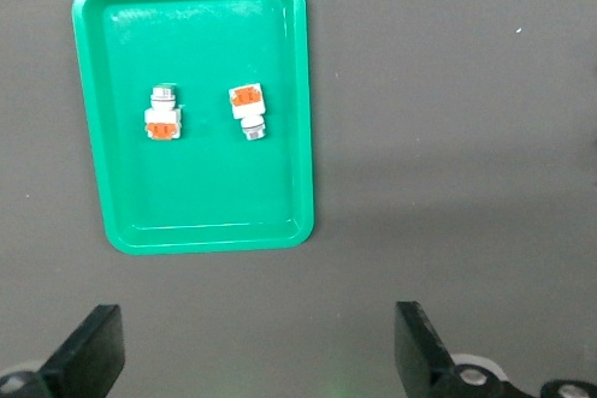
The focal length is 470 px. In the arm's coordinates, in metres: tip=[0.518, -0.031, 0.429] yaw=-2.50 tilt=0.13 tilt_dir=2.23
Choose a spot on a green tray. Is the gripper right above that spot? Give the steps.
Green tray: pixel (210, 189)
Where the gripper would land: (280, 134)
Gap right in the picture ≈ -0.093 m
Gap up in the picture ≈ -0.070 m
Picture right, in the arm's axes = (cos(yaw), sin(yaw)) = (cos(-2.50), sin(-2.50)) = (-0.801, -0.598)
Picture up, in the arm's axes = (-sin(yaw), cos(yaw)) = (0.598, -0.801)
Move = gap right * picture right + gap up * picture up = -0.093 * (-0.801, -0.598) + (-0.070) * (0.598, -0.801) = (0.033, 0.112) m
New position = tip + move = (0.518, -0.031) + (0.033, 0.112) = (0.551, 0.081) m
Distance to move = sqrt(0.033^2 + 0.112^2) = 0.117 m
Lined up (within 0.02 m)? 0.117 >= 0.02, so no
